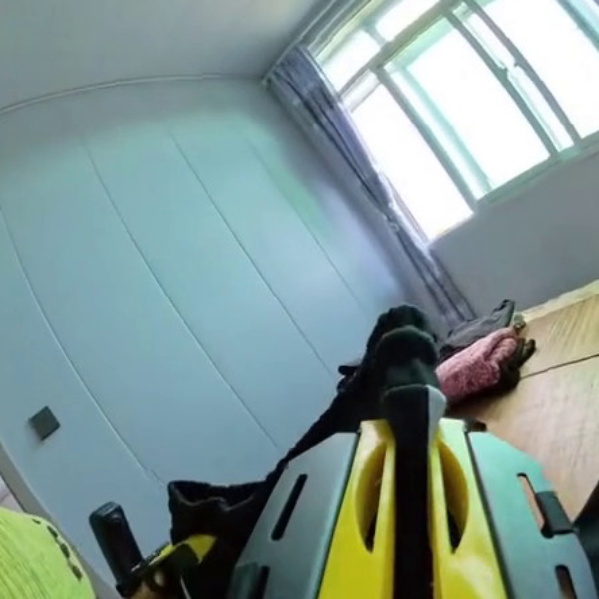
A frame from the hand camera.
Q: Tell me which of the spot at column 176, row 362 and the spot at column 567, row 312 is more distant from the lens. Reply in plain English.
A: The spot at column 176, row 362 sits farther back.
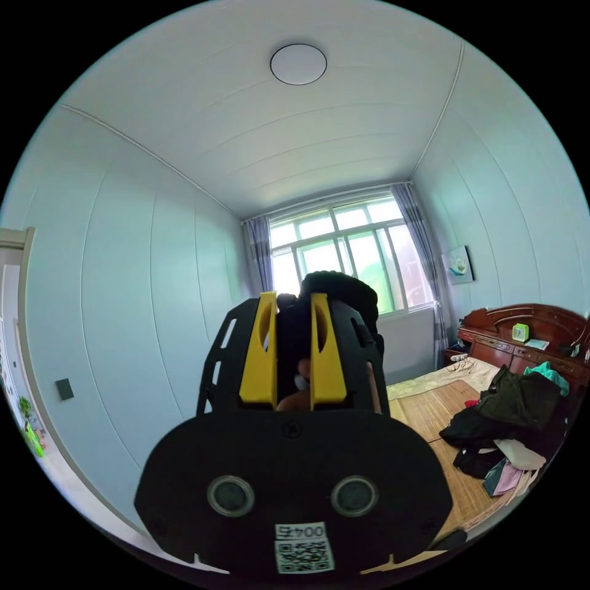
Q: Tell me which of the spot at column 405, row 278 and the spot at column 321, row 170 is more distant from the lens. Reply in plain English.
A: The spot at column 405, row 278 sits farther back.
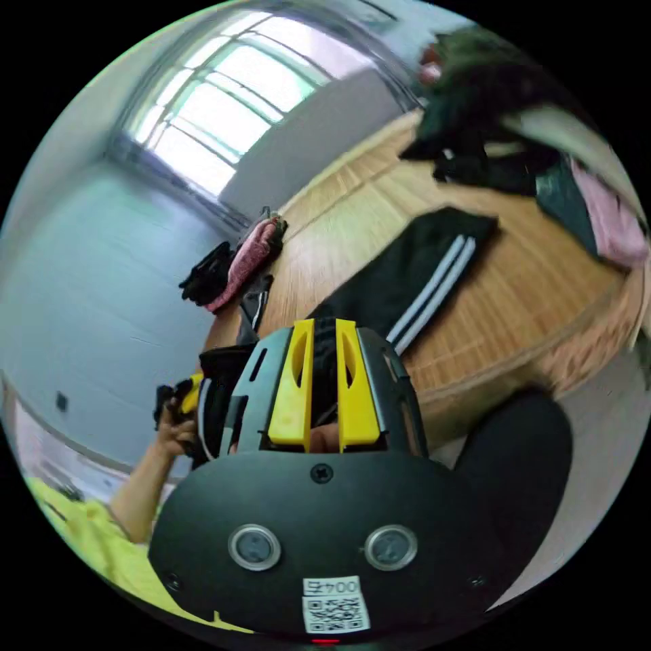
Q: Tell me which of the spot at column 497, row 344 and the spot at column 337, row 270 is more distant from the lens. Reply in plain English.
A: The spot at column 337, row 270 sits farther back.
